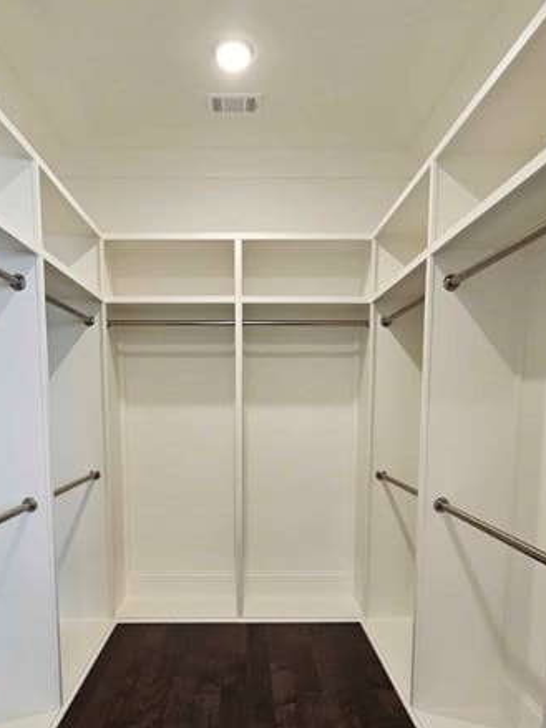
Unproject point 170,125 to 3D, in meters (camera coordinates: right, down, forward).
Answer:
(-0.56, -1.19, 2.93)

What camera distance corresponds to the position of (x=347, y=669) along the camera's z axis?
225 cm

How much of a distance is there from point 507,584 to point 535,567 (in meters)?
0.20

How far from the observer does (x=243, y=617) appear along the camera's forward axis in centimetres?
273

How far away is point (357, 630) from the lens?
104 inches

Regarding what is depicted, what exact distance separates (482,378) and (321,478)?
55.6 inches

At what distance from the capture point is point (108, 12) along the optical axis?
7.14 ft

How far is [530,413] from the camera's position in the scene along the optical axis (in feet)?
6.63

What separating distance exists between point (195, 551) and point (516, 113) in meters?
2.72

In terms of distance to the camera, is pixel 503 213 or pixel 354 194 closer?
pixel 503 213

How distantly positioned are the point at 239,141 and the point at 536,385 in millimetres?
2076

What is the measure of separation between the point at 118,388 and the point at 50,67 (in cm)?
159

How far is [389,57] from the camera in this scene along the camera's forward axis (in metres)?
2.47

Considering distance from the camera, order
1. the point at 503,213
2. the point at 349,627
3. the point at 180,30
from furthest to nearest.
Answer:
the point at 349,627, the point at 180,30, the point at 503,213

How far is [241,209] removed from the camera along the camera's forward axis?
3.24 m

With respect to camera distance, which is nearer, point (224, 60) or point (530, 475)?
point (530, 475)

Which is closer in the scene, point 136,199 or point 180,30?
point 180,30

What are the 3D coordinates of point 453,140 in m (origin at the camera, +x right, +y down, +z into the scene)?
(0.61, -0.72, 1.95)

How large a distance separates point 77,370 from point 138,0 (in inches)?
62.4

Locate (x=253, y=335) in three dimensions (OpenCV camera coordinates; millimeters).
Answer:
(-135, -129, 3240)

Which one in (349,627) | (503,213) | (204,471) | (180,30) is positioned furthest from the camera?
(204,471)

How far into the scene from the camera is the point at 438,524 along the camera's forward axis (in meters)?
2.02

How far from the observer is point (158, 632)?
2565 mm
